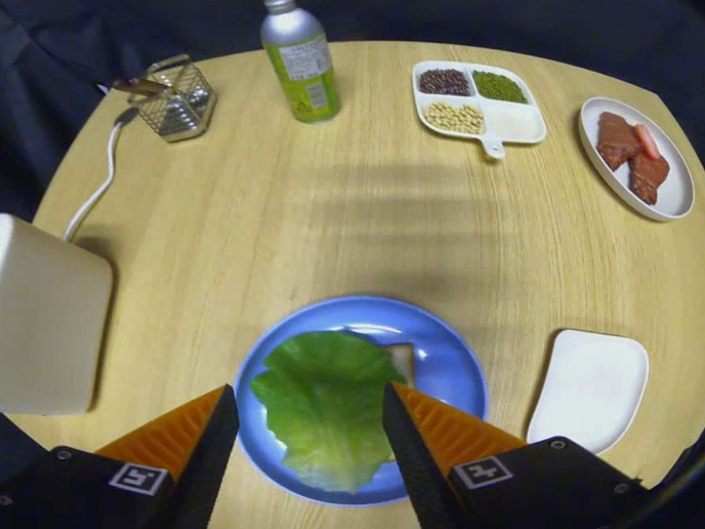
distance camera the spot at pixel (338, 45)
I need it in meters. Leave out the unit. 0.453
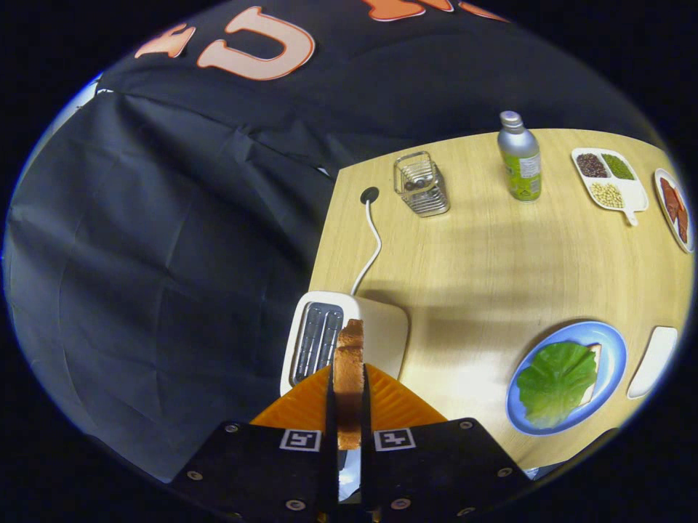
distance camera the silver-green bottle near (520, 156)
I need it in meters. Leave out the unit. 0.231
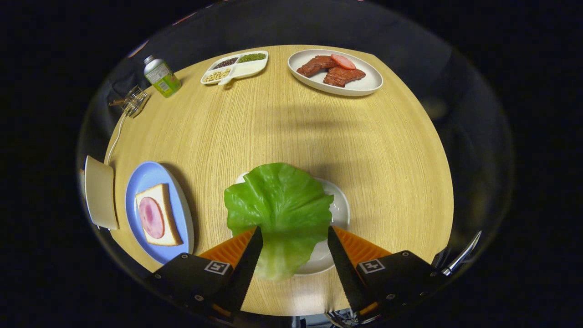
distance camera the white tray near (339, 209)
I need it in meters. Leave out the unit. 0.164
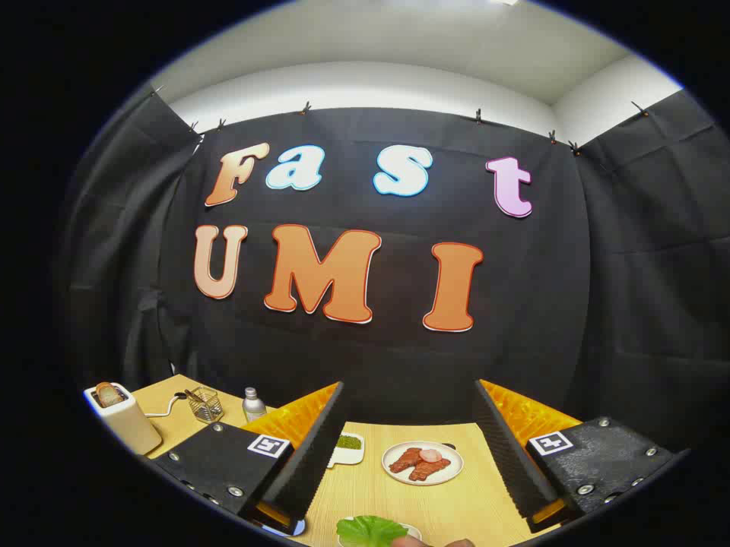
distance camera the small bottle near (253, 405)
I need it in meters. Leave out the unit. 0.485
